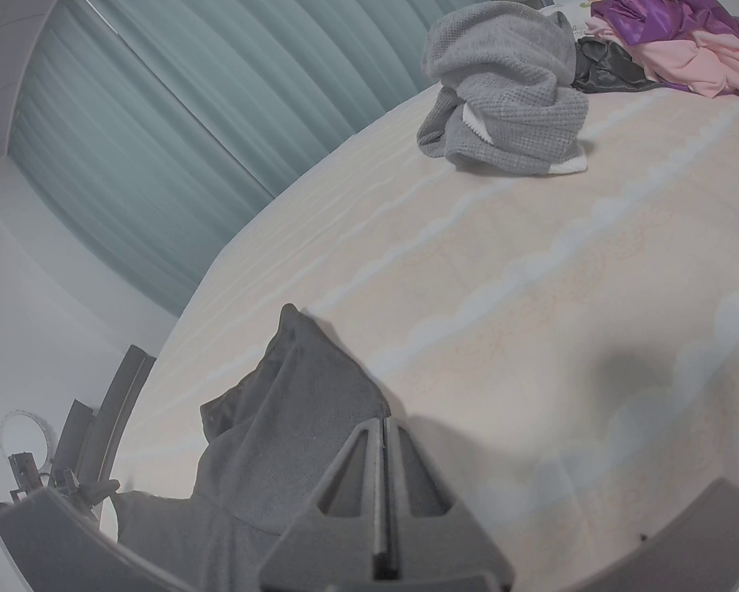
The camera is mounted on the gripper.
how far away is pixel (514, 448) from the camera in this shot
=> 67 millimetres
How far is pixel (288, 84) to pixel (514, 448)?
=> 1469 millimetres
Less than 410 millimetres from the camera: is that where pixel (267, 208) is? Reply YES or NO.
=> NO
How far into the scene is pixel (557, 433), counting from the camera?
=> 60 millimetres
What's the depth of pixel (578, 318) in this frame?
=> 76 millimetres
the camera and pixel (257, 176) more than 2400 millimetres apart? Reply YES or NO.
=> NO
